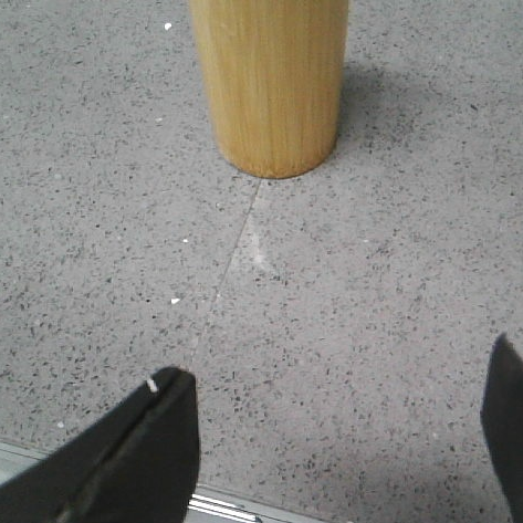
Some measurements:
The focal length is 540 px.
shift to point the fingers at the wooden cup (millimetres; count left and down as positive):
[34, -54]
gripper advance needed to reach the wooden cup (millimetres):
190
